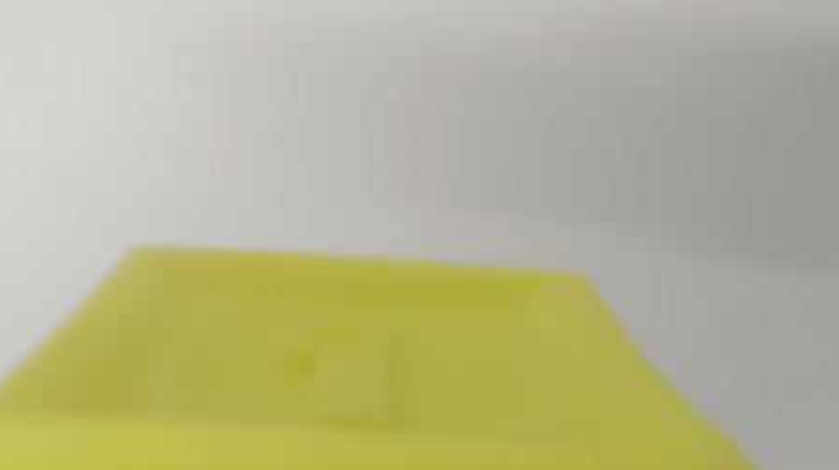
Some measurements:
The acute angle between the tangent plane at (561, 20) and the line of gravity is 90°.
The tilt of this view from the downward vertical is 14°.
